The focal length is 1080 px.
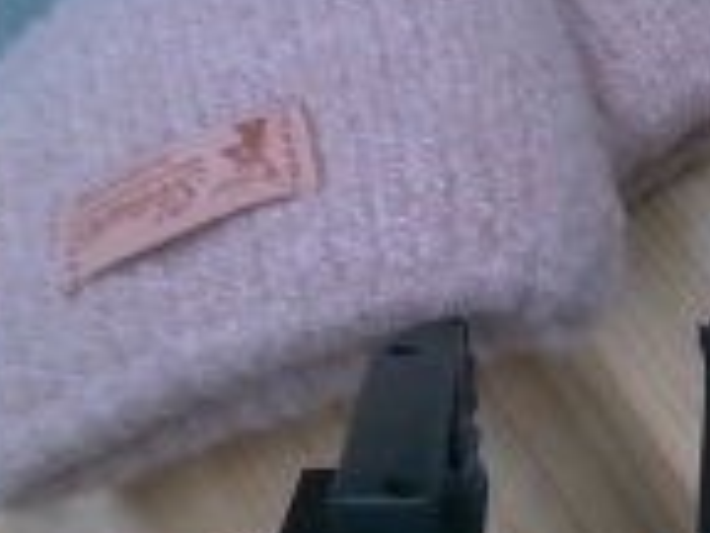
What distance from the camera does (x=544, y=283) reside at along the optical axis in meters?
0.104

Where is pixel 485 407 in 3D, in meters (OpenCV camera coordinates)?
(0.016, 0.017, 0.130)

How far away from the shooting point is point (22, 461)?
0.127 metres

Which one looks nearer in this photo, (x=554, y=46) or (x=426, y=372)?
(x=426, y=372)

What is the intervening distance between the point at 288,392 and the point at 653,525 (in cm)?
4.5

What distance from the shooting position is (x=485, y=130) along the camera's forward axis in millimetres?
119

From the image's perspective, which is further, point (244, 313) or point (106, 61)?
point (106, 61)

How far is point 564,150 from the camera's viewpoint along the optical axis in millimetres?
119

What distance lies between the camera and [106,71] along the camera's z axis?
5.51 inches

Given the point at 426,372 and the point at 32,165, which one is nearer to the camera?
the point at 426,372

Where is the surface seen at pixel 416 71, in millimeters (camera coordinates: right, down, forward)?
(7, -22, 124)

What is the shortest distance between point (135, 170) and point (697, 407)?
0.072m

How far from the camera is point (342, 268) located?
0.375 feet

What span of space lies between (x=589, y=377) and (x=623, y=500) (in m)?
0.015

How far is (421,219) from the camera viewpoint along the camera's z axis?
11.4 cm

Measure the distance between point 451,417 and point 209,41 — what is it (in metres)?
0.070

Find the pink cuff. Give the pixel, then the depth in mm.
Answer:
[268,234], 122 mm

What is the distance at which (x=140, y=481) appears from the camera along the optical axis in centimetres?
14.0
